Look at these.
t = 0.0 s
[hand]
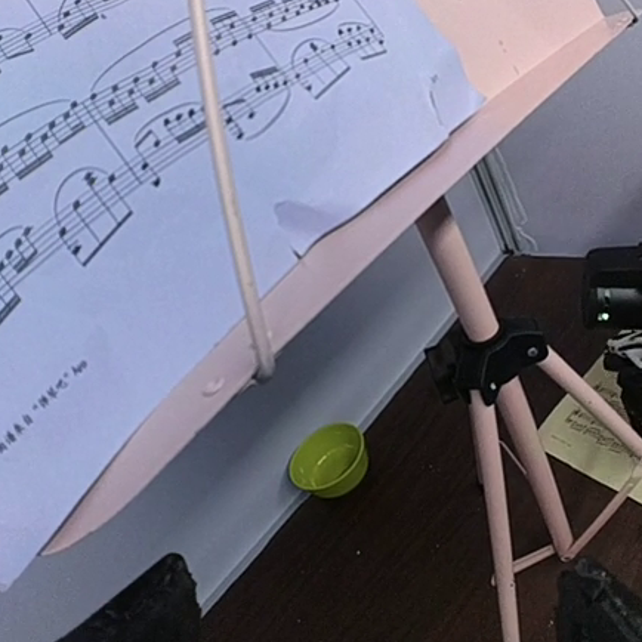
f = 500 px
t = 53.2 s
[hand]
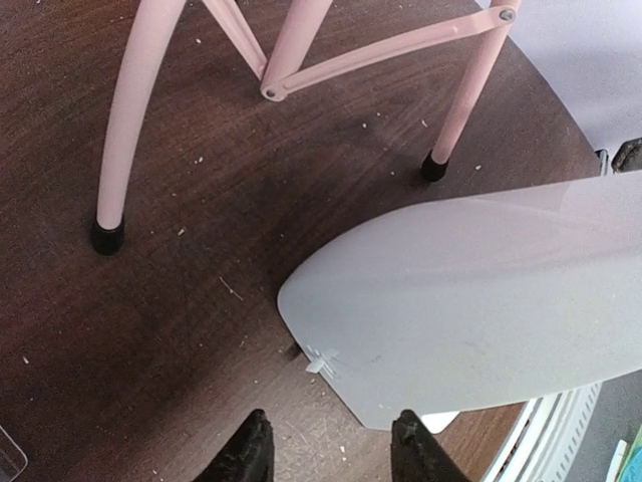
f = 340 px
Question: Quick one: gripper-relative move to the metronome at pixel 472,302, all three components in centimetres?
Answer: Right by 3.7 centimetres / up by 3.9 centimetres / forward by 0.9 centimetres

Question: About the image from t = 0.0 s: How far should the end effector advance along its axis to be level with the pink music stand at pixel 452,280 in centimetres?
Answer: 17.8 centimetres

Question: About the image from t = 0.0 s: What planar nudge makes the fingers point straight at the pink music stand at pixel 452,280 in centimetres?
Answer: Right by 3.8 centimetres / up by 0.6 centimetres

